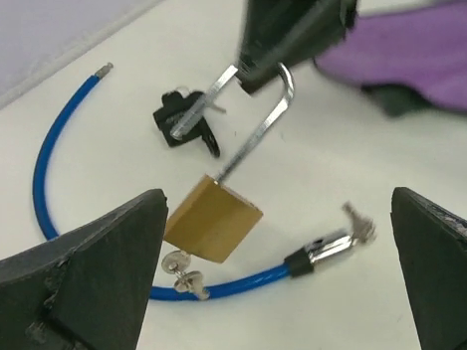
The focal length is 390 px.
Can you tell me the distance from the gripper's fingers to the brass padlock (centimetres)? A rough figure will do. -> ~10 cm
